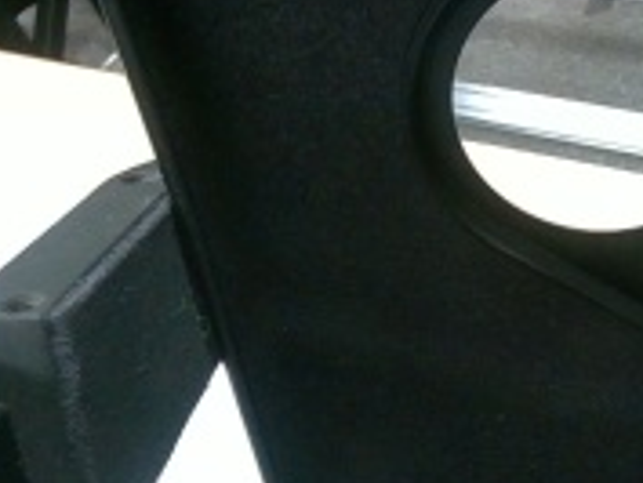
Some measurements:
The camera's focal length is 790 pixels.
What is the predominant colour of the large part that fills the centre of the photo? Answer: The large part in the centre is black.
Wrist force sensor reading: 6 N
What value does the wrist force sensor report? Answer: 6 N
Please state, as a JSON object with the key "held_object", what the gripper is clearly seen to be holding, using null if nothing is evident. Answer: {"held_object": null}
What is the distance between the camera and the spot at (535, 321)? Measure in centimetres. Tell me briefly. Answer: Roughly 7.3 centimetres from the viewpoint.
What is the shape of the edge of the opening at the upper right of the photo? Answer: Curved and rounded
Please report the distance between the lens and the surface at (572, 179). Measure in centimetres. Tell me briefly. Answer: It's about 38.4 centimetres away.
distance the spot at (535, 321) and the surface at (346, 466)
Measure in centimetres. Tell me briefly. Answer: 2.9 centimetres or so.
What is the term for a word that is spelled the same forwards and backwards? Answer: Such a word is called a palindrome.
